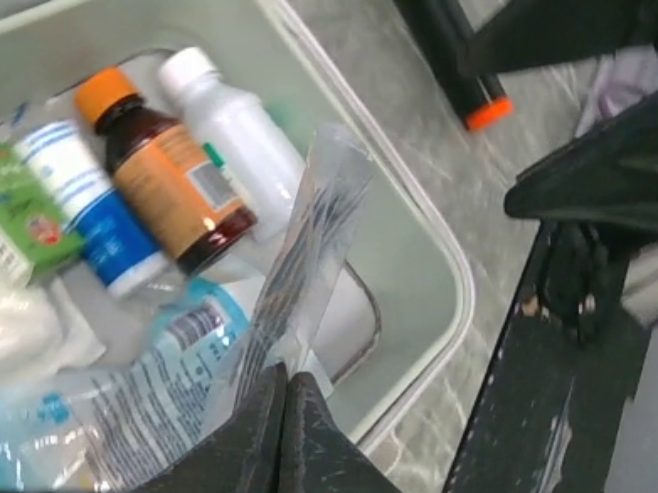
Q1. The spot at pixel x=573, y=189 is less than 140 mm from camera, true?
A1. no

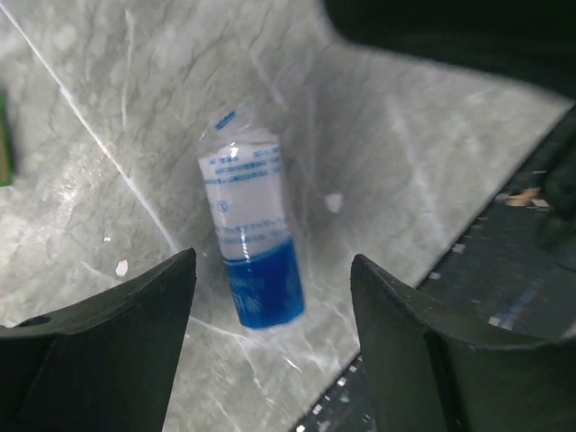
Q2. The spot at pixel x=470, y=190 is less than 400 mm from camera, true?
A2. yes

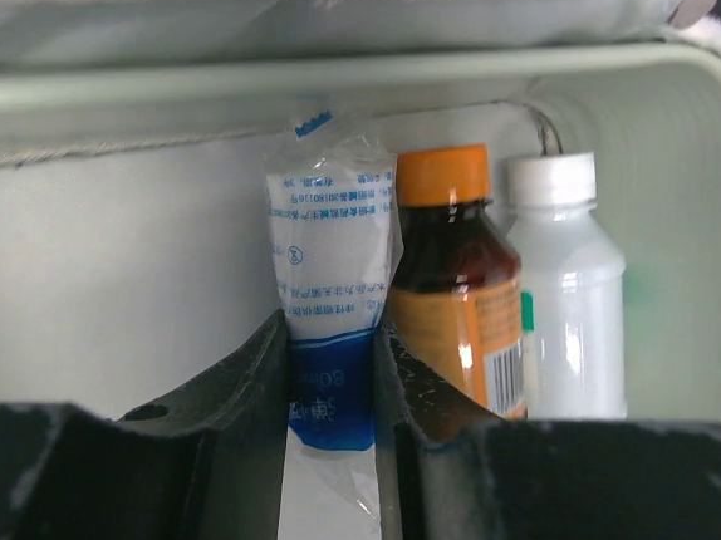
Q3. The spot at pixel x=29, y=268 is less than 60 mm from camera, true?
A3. no

